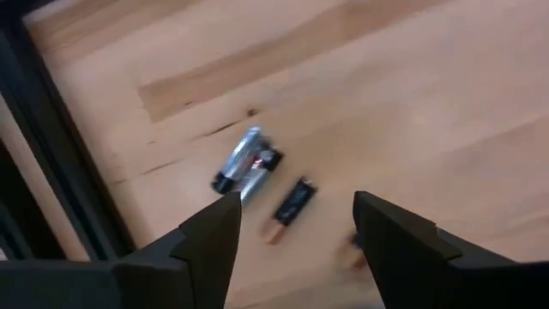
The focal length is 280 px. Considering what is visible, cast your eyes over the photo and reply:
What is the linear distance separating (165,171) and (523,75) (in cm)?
23.8

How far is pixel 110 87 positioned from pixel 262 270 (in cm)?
16.5

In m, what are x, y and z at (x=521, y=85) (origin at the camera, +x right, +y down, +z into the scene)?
(0.152, -0.044, 0.171)

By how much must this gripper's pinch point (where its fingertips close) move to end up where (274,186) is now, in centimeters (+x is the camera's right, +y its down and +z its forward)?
(-1.1, 0.1, 8.0)

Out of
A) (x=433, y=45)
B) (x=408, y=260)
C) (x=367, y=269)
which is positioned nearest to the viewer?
(x=408, y=260)

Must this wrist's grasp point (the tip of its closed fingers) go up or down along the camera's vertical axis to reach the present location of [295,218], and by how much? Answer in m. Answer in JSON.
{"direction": "down", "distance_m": 0.024}

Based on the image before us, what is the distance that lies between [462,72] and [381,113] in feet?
0.181

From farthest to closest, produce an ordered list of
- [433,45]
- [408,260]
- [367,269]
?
[367,269]
[433,45]
[408,260]

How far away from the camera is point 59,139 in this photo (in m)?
0.181

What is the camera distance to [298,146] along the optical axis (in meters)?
0.185

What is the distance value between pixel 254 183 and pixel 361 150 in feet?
0.241

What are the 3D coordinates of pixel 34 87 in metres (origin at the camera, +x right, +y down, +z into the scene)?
(-0.154, -0.044, 0.176)

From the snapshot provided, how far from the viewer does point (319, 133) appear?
182 mm

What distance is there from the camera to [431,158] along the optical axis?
181mm

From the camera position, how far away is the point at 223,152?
188 millimetres

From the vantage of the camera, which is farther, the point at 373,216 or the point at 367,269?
the point at 367,269

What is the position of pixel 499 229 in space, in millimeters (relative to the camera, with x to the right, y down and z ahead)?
(152, 50, 187)

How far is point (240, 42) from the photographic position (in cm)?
17.5

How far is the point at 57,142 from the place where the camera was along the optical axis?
0.593 ft

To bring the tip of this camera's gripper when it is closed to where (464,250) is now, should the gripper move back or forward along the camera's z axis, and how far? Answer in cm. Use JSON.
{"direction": "back", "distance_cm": 4.7}

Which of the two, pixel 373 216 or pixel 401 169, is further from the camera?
pixel 401 169

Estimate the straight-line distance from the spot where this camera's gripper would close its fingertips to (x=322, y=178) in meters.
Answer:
0.081

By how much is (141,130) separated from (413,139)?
0.592 ft

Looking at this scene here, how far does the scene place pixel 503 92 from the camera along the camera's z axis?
17.2 cm

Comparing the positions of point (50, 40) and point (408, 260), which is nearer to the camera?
point (408, 260)

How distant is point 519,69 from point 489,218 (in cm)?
9.7

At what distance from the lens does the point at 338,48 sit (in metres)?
0.173
